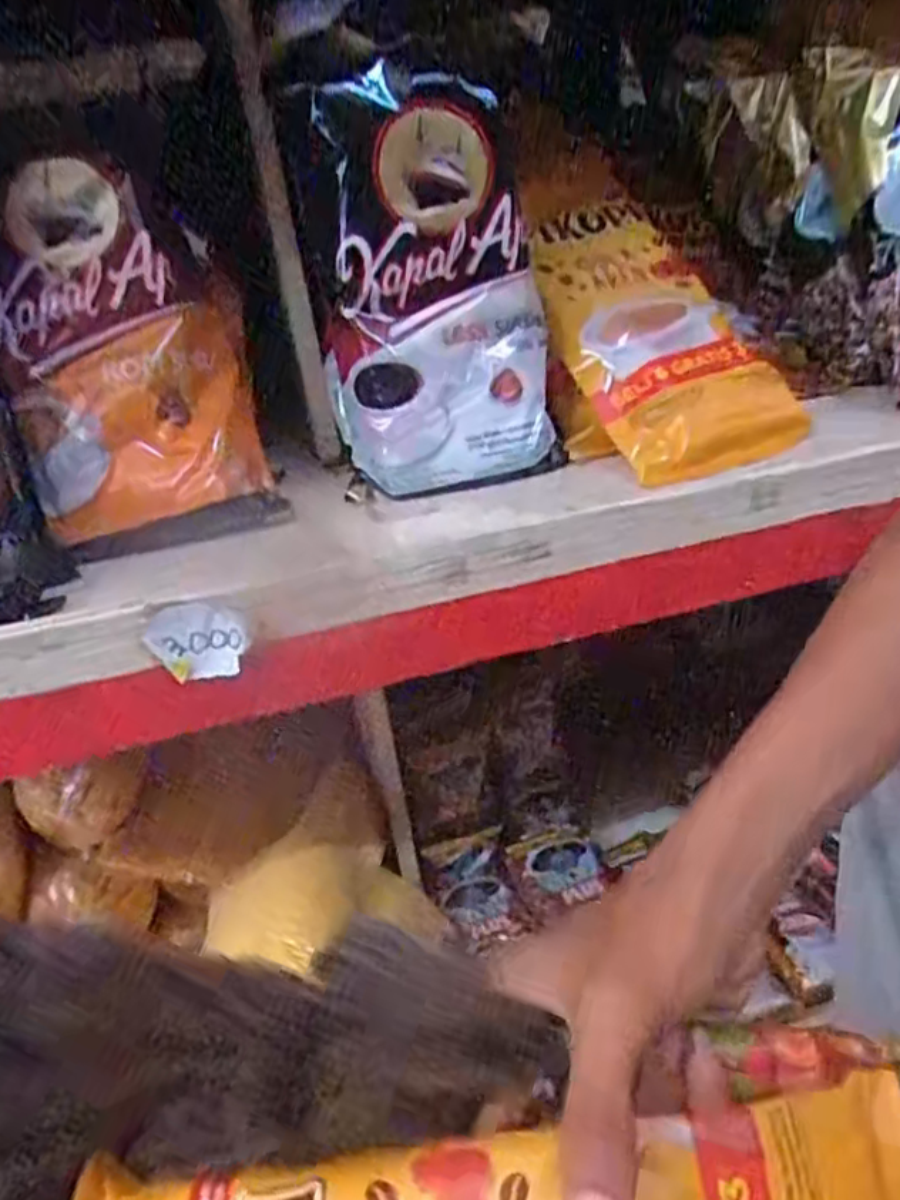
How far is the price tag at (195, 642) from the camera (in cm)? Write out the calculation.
Endpoints: (141, 640), (250, 640)
True size ≈ 4.6 cm
Size in the image = 250 − 141 = 109 px
Focal length ≈ 870 px
Distance = focal length × true size ÷ size in the image = 870 × 4.6 ÷ 109 = 36.7 cm
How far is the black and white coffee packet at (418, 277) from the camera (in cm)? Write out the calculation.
Endpoints: (387, 57), (432, 493)
True size ≈ 21.4 cm
Size in the image = √((432 − 387)² + (493 − 57)²) = 438 px
Distance = focal length × true size ÷ size in the image = 870 × 21.4 ÷ 438 = 42.5 cm
